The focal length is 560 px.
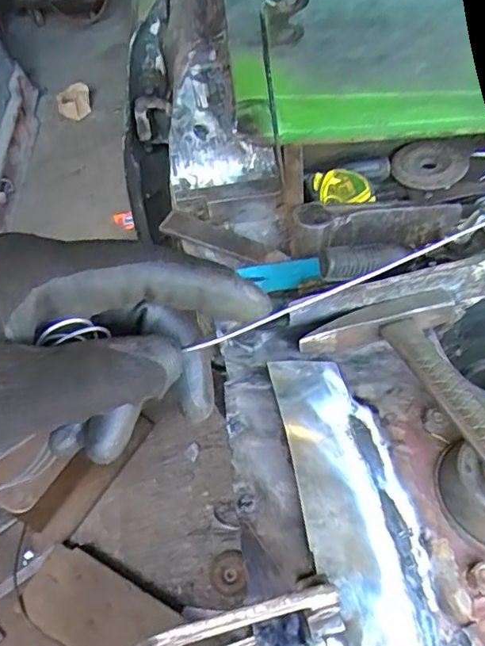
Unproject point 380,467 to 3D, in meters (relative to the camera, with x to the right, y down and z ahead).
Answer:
(0.086, 0.090, 0.347)

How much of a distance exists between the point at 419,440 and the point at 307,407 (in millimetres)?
75

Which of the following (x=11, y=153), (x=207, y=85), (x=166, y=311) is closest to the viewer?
(x=166, y=311)

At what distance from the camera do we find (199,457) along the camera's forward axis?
141.5 centimetres

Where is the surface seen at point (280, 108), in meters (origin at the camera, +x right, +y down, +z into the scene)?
(0.032, -0.179, 0.461)

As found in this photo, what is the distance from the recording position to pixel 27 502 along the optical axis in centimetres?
112.0

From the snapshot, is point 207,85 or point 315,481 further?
point 207,85

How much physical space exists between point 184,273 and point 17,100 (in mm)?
2203

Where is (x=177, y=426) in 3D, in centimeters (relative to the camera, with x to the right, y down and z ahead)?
(-17.2, 27.7, 149.4)

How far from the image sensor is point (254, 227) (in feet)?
1.943

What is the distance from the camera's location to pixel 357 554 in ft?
1.012

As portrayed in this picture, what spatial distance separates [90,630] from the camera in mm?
1231

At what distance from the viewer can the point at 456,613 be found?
291 mm

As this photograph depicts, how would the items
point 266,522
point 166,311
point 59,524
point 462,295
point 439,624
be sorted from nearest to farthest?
point 166,311 < point 439,624 < point 266,522 < point 462,295 < point 59,524

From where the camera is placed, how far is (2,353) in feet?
0.646

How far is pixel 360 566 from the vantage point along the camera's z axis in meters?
0.305

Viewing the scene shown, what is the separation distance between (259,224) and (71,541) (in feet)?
3.348

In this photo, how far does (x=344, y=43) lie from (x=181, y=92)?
17.3cm

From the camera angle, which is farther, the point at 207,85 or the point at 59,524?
the point at 59,524

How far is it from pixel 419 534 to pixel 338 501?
48mm

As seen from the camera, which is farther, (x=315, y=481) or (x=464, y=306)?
(x=464, y=306)

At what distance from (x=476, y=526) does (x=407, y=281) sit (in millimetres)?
180

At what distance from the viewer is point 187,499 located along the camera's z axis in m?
1.353
